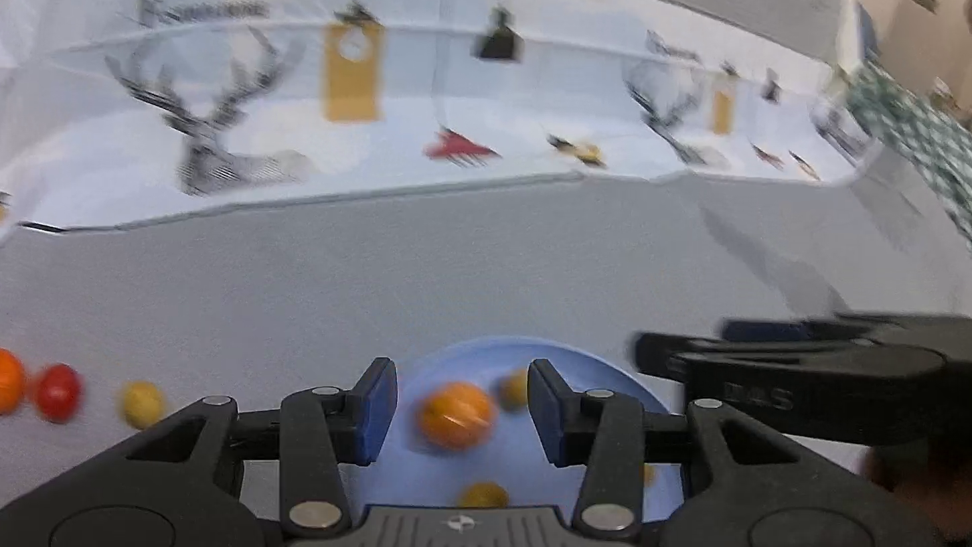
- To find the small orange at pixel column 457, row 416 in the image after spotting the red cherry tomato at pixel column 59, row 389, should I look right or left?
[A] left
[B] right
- [B] right
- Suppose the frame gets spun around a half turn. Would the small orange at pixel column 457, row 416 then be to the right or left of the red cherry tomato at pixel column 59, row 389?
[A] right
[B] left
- [B] left
